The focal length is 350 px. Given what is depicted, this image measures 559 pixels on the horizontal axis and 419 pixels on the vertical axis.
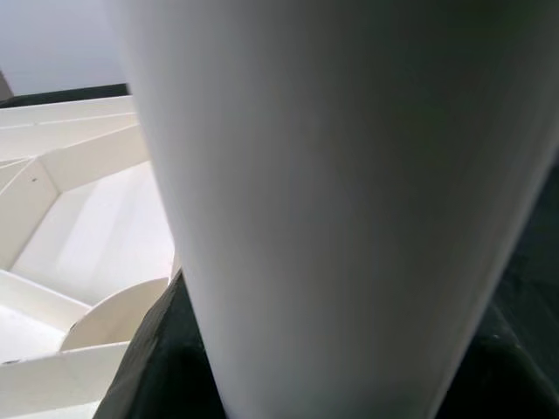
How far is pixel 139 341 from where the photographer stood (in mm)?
62

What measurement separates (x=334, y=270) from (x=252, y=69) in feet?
0.093

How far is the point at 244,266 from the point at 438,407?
0.143 ft

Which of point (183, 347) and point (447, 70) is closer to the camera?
point (447, 70)

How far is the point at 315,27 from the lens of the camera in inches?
1.45

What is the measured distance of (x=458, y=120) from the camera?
4.1cm

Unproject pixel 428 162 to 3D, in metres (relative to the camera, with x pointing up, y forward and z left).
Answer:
(0.005, 0.042, -0.018)

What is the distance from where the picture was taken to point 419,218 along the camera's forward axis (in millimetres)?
46

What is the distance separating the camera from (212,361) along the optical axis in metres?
0.061

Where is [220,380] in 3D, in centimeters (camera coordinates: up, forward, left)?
(-3.0, 6.1, 1.0)

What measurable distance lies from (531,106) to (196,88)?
0.041 metres

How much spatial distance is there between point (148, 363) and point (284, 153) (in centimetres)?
4.1

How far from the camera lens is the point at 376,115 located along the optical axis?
0.131 feet

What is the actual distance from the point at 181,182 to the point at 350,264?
0.091ft

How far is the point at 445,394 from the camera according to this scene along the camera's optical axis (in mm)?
61

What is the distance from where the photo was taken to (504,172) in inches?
1.84

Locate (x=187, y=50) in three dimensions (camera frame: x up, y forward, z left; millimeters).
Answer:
(19, 42, 11)

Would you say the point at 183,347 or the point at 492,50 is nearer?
the point at 492,50

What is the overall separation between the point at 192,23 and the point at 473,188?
4.0cm

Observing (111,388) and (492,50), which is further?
(111,388)

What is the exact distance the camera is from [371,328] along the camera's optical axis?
0.178 ft
